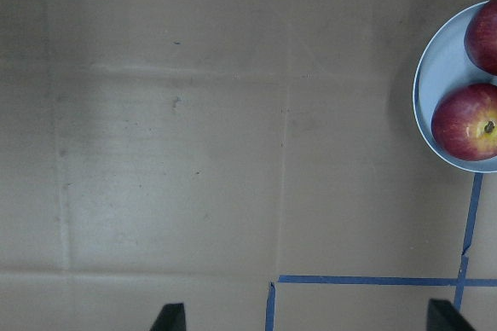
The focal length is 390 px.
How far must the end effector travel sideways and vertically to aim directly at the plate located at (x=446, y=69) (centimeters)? Right by 17.5 cm; up by 14.0 cm
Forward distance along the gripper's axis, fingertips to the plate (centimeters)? Around 28.4 cm
